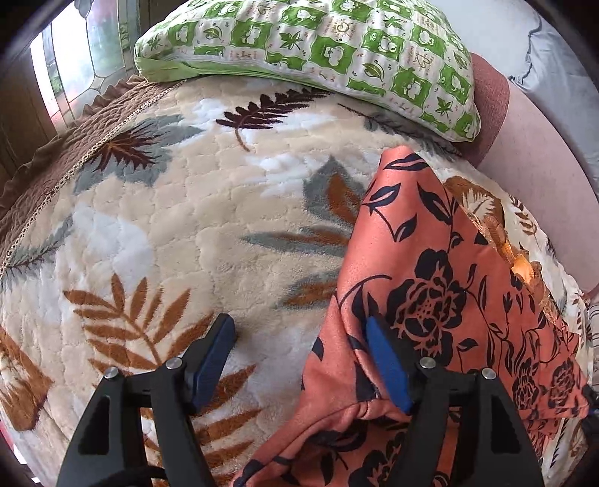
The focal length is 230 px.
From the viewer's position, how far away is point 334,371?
101mm

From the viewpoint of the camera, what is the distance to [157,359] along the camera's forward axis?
10.0cm

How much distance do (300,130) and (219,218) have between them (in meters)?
0.129

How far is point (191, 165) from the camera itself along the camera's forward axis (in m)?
0.167

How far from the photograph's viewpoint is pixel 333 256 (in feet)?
0.495

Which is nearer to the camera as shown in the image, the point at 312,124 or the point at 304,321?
the point at 304,321

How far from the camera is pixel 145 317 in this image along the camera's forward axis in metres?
0.110

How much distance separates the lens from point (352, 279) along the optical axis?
0.119 m

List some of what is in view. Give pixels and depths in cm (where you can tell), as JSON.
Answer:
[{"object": "green-and-white patterned pillow", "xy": [318, 49]}, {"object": "plush leaf-patterned blanket", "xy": [180, 225], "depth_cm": 14.1}, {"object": "window", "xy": [75, 56]}]

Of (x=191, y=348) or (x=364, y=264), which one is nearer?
(x=191, y=348)

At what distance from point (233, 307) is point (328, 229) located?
8.3 centimetres

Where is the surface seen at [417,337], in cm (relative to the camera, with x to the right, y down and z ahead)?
(7.1, 4.8, 11.8)

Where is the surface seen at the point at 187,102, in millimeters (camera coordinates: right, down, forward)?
(-137, -192, 211)

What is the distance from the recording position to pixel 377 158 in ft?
0.664

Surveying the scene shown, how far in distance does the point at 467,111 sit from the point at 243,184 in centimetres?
27.4

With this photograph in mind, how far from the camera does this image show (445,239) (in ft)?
0.429

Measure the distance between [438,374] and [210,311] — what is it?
0.115 meters

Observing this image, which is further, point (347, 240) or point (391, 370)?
point (347, 240)
